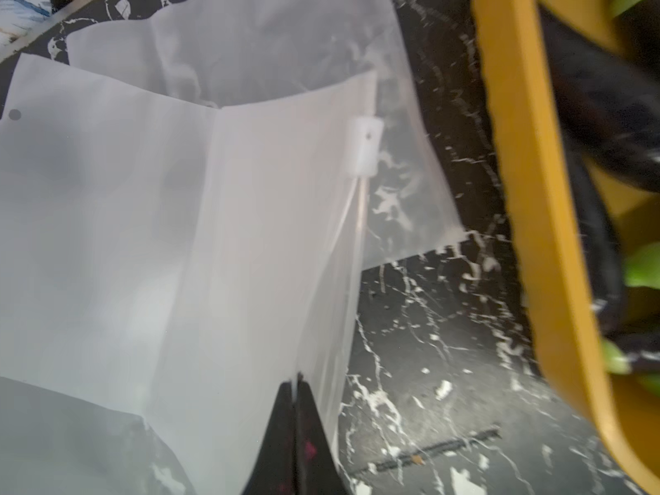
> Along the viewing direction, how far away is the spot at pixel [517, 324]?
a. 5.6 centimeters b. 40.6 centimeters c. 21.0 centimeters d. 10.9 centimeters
c.
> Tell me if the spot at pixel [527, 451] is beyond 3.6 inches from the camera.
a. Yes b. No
a.
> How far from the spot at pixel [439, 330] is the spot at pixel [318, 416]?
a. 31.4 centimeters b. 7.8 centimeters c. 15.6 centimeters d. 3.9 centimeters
c.
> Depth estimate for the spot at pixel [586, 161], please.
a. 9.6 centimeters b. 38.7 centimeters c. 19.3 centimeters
c.
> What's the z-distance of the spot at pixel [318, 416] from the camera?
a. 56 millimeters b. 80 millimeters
b.
